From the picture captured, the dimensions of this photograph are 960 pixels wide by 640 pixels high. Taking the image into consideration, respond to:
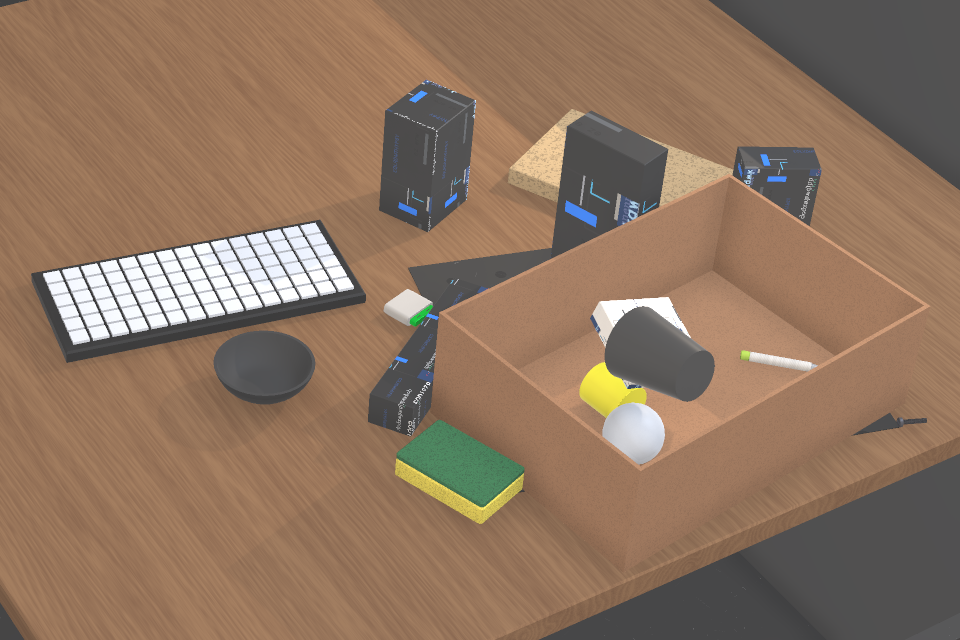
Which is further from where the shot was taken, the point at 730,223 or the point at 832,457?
the point at 730,223

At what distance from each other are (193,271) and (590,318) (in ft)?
1.309

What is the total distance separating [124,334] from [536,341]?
39.2cm

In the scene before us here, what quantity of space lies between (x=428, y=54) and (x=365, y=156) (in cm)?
22.5

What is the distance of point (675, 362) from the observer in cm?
192.8

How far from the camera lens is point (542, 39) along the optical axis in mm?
2591

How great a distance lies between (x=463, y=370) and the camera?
1.985 metres

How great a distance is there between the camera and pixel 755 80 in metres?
2.558

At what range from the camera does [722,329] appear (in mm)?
2182

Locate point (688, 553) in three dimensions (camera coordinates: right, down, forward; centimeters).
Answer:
(18.4, 20.6, 193.8)

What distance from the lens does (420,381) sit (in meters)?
2.033

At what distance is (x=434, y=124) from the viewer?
7.237 ft

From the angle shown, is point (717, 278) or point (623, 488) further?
point (717, 278)

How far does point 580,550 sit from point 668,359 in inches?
7.26

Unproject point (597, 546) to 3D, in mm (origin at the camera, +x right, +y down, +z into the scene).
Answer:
(103, 198, 1926)

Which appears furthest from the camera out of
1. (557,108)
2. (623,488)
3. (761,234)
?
(557,108)

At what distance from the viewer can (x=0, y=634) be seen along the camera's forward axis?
9.127ft
